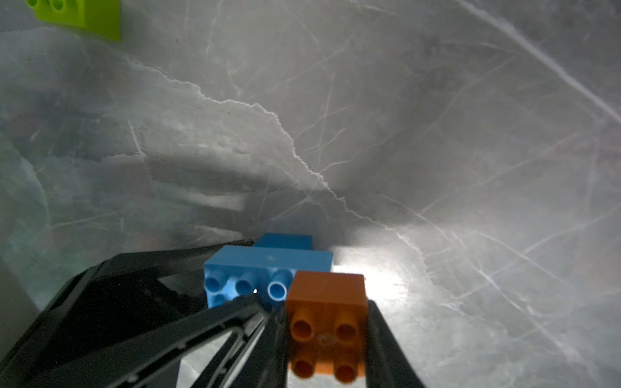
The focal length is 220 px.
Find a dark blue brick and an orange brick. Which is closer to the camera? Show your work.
Dark blue brick: pixel (286, 241), depth ≈ 13.3 cm
Orange brick: pixel (326, 323), depth ≈ 8.1 cm
Depths: 8.1 < 13.3
Answer: orange brick
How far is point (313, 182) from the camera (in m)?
0.129
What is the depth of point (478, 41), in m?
0.104
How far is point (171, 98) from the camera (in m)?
0.132
